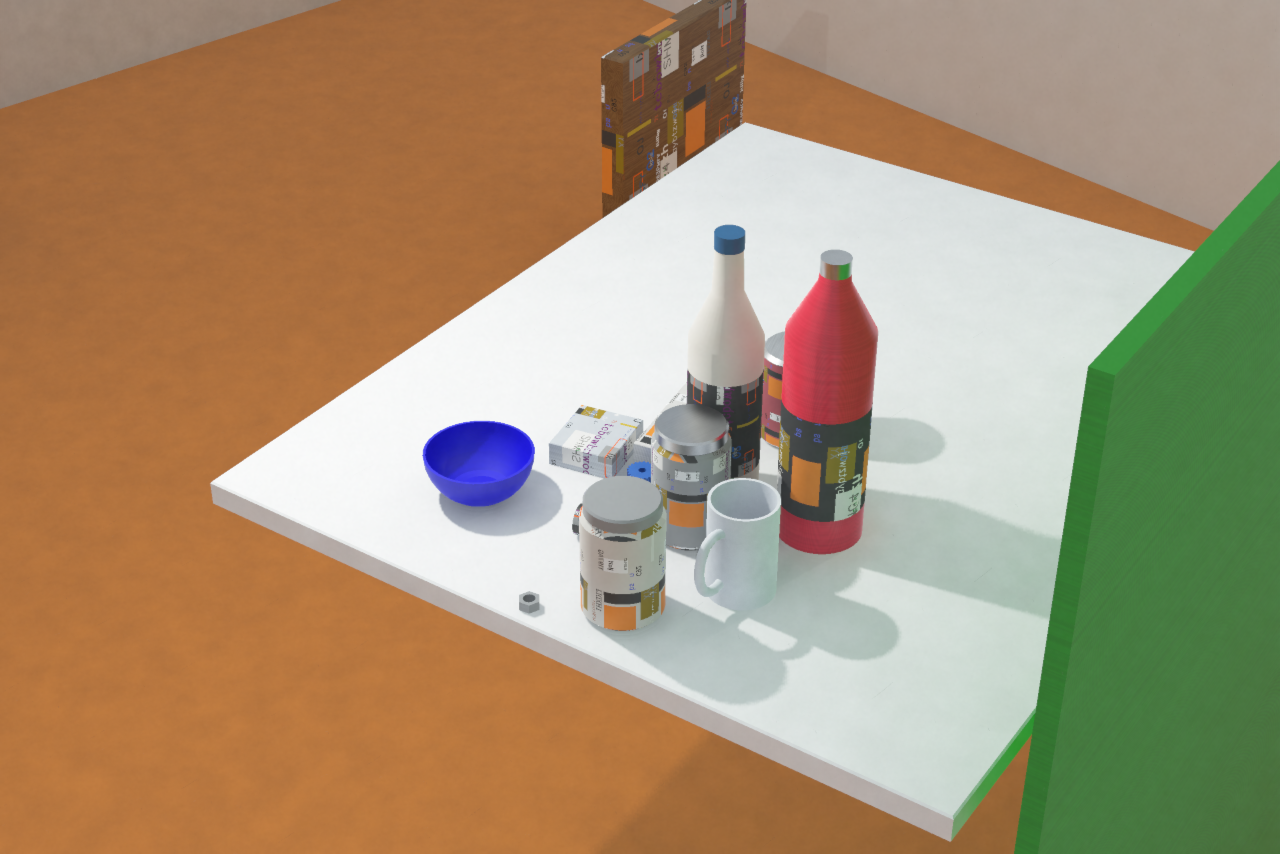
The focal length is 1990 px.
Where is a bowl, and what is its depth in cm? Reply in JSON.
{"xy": [479, 461], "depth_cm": 208.1}
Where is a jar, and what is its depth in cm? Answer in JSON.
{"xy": [689, 468], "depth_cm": 191.1}
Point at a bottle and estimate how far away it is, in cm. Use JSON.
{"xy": [729, 353], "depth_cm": 192.6}
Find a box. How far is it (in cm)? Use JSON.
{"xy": [595, 442], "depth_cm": 208.2}
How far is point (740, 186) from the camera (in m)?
2.631
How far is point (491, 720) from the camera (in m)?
3.116
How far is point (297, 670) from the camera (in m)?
3.213
